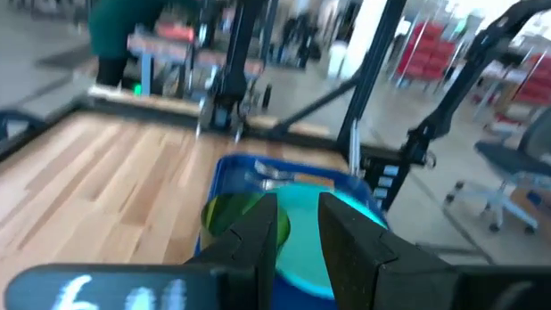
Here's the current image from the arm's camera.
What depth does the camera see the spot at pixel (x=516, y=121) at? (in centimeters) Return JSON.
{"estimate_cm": 478.5}

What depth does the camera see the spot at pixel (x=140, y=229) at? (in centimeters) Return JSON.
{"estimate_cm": 45.4}

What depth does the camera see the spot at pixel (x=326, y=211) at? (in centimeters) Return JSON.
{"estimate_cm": 9.0}

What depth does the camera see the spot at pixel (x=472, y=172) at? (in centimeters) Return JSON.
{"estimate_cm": 352.1}

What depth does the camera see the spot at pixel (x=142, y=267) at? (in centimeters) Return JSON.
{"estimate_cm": 3.5}

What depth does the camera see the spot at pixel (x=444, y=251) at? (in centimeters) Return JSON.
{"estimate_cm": 208.5}

